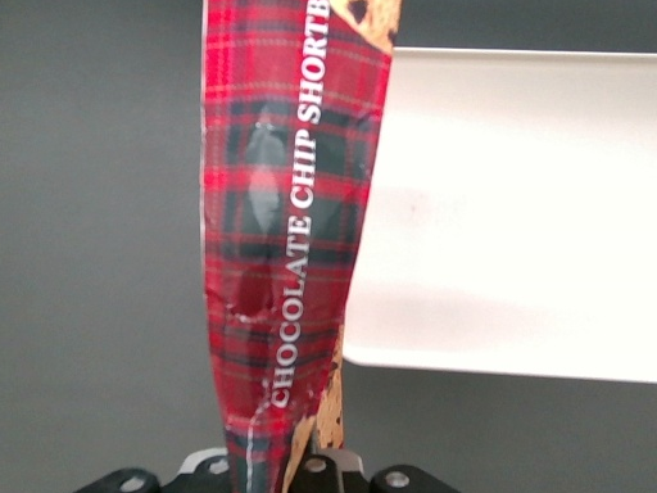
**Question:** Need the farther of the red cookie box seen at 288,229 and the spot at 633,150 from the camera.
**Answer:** spot at 633,150

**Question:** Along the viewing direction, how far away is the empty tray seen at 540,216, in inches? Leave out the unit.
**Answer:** 16.8

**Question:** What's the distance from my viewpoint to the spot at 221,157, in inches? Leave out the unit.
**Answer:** 3.2

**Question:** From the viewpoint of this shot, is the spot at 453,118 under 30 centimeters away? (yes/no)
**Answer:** No.

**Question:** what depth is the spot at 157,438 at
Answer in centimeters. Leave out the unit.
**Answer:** 46.3

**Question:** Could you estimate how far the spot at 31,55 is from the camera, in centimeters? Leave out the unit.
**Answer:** 43.7

